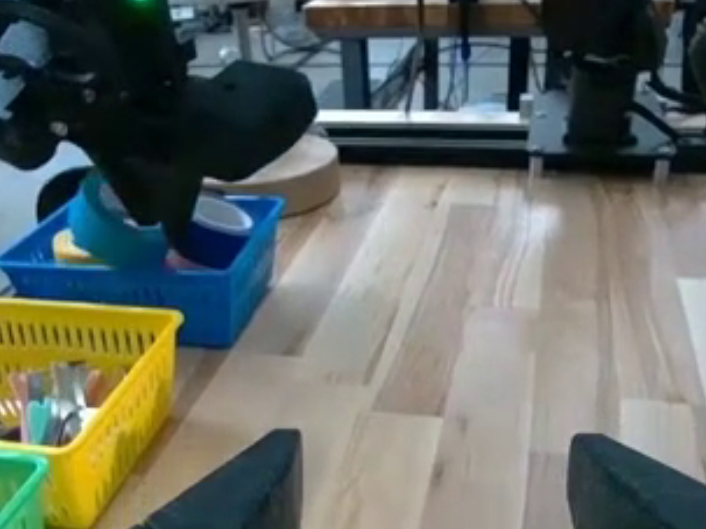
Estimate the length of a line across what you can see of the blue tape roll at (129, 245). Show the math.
Real span ≈ 6.1 cm
Edges: (74, 198), (153, 266)
Span in pixels = √((153 - 74)² + (266 - 198)²) = 104 px
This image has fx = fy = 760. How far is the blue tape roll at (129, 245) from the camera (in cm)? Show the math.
Depth = focal length × real span / span in pixels = 760 × 6.1 / 104 = 44.6 cm
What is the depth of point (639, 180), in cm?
65.6
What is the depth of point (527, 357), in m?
0.436
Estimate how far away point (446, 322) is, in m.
0.472
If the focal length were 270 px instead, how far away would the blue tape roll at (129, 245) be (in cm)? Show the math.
Depth = focal length × real span / span in pixels = 270 × 6.1 / 104 = 15.8 cm
